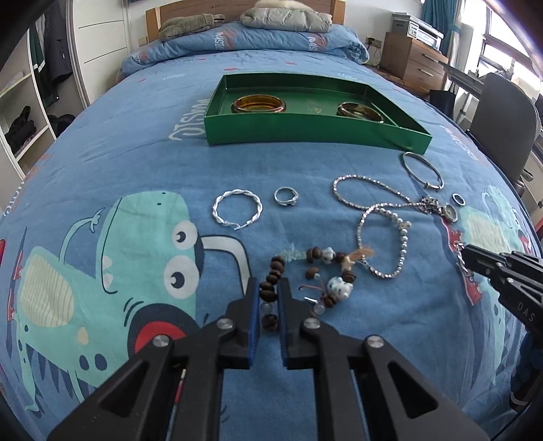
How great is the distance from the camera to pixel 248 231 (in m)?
0.155

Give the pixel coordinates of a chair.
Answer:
(502, 115)

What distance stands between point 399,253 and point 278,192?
0.114m

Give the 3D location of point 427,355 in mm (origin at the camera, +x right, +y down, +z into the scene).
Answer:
(117, 93, 98)

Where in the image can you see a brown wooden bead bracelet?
(276, 267)

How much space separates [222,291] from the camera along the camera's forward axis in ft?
0.431

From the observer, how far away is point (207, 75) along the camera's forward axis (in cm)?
43.3

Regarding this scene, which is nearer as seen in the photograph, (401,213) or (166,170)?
(401,213)

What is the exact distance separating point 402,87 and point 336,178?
70.00 inches

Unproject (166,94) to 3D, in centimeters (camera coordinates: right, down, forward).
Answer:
(-23.0, -30.1, 35.4)

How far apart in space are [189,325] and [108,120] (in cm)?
46.6

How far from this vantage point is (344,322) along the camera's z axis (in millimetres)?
119

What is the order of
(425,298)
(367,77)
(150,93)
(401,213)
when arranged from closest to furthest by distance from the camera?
(425,298) < (401,213) < (150,93) < (367,77)

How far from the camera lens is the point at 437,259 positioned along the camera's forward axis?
14.0 centimetres

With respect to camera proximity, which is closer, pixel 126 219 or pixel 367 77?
pixel 126 219

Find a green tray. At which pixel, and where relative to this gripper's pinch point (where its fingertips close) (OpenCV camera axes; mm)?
(305, 127), offset (40, -143, 72)

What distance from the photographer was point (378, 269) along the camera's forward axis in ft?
0.455

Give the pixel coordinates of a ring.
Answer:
(286,196)

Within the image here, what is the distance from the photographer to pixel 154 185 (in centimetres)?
18.0

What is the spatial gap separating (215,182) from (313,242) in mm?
101

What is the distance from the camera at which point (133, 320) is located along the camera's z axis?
115mm
